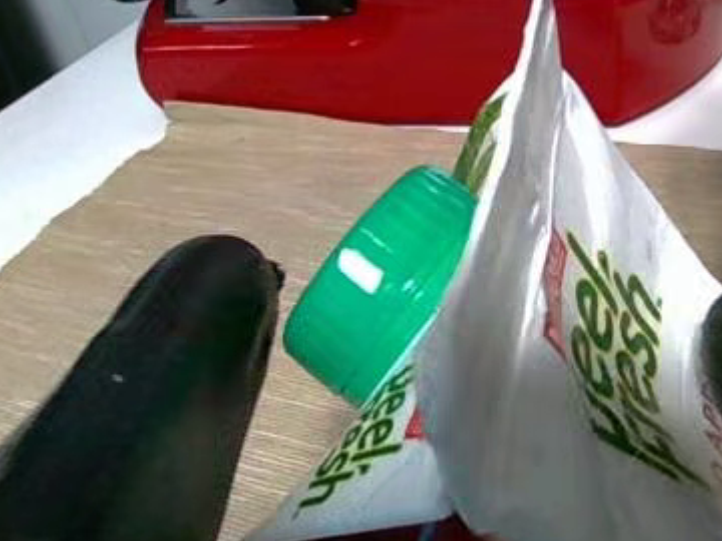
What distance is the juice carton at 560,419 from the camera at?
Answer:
around 0.084 m
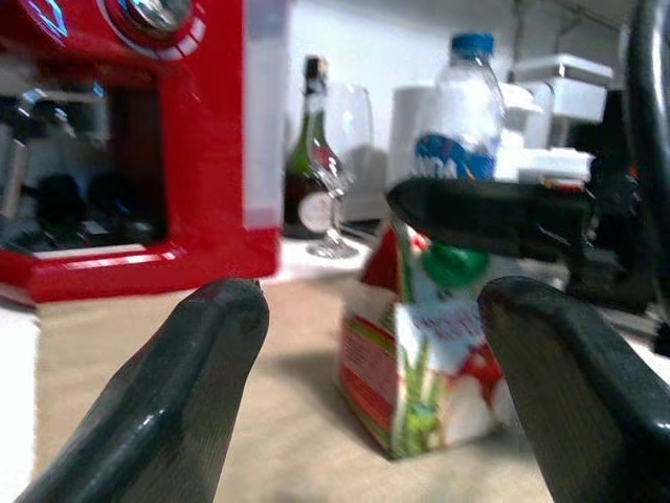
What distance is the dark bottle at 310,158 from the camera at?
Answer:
around 0.532 m
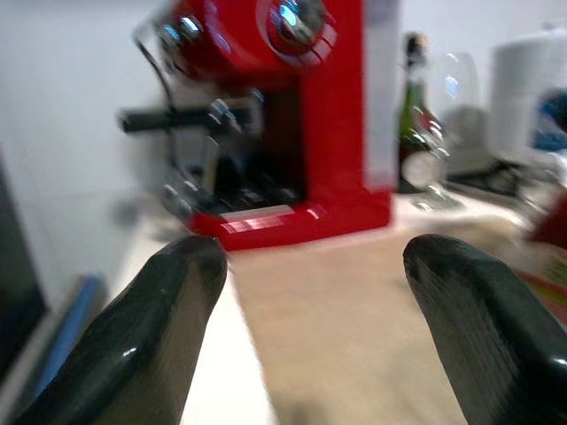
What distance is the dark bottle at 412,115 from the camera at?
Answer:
around 0.519 m
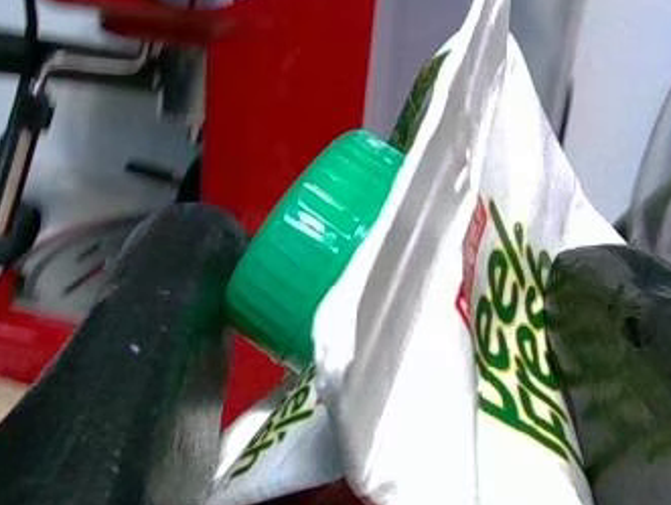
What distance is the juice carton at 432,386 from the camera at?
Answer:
around 0.075 m
